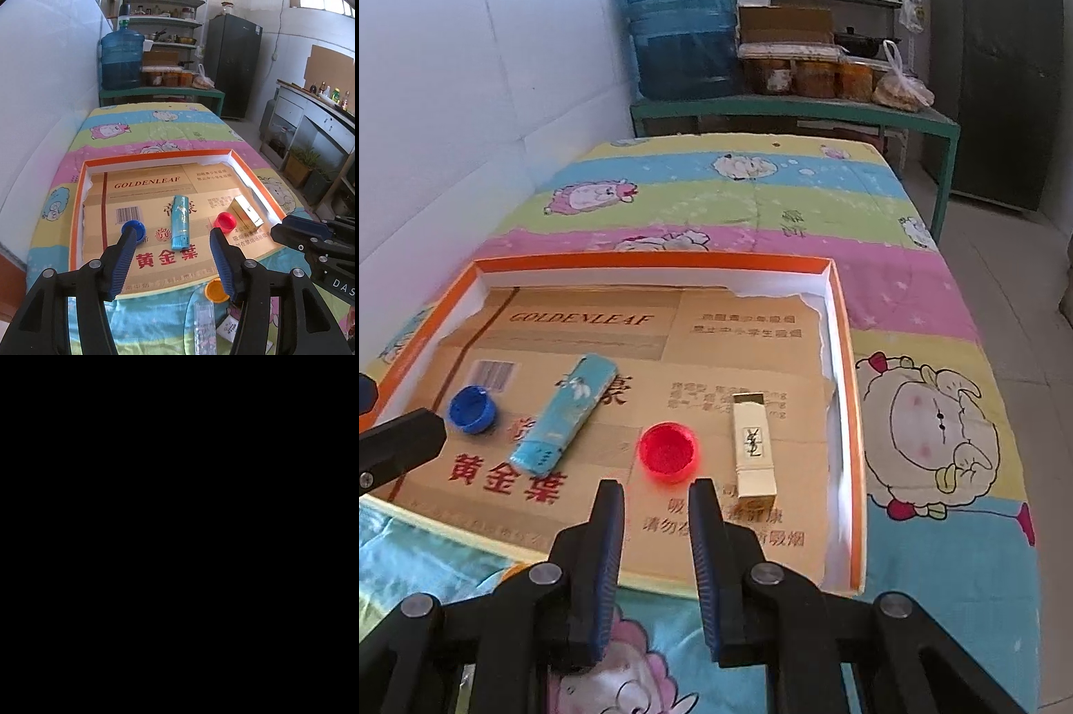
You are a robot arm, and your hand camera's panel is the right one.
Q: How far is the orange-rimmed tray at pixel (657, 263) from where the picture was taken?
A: The camera's distance to the orange-rimmed tray at pixel (657, 263) comes out to 12 inches.
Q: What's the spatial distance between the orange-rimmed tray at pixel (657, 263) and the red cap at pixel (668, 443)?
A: Going straight from the orange-rimmed tray at pixel (657, 263) to the red cap at pixel (668, 443) covers 6 inches.
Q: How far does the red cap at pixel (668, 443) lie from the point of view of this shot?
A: The range from the camera to the red cap at pixel (668, 443) is 9 inches.
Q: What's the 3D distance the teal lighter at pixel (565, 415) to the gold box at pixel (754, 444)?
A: The teal lighter at pixel (565, 415) and the gold box at pixel (754, 444) sit about 4 inches from each other.
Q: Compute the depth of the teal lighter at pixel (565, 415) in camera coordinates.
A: The camera sees the teal lighter at pixel (565, 415) at a depth of 9 inches.
